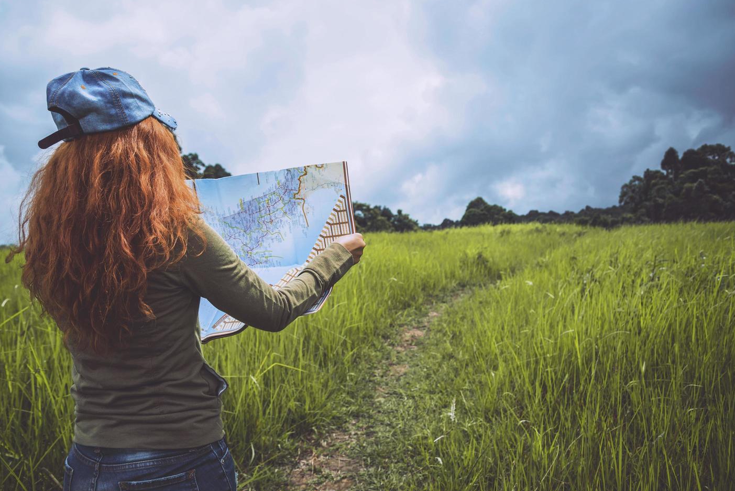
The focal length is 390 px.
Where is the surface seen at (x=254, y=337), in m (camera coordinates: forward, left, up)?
(3.27, 0.94, -0.77)

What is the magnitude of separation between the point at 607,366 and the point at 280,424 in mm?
2228

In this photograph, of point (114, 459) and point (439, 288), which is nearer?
point (114, 459)

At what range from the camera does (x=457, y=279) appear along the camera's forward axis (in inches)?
258

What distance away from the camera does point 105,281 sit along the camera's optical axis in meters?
1.01

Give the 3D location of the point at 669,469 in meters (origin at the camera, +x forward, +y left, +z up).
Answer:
(1.87, -1.43, -1.06)

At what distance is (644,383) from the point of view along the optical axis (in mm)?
2438

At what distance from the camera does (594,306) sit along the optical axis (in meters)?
3.32

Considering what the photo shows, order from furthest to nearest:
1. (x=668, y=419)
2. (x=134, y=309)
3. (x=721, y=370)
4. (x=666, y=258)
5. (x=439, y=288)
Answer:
(x=439, y=288)
(x=666, y=258)
(x=721, y=370)
(x=668, y=419)
(x=134, y=309)

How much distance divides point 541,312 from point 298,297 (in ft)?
9.69

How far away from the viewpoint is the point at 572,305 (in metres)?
3.75

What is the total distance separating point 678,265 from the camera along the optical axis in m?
4.10

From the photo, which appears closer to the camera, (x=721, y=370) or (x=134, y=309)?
(x=134, y=309)

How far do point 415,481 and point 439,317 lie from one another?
2.80 meters

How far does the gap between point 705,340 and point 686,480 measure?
125 cm

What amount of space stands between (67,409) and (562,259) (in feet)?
20.8

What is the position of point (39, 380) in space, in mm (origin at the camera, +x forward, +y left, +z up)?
(2191, 1850, -760)

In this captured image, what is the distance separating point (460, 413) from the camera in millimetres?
2711

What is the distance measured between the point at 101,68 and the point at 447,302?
16.7ft

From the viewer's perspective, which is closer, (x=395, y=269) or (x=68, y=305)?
(x=68, y=305)

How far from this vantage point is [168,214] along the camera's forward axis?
103cm

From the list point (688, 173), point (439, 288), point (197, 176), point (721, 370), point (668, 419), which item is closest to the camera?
point (197, 176)

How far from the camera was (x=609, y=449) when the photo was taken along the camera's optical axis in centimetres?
201
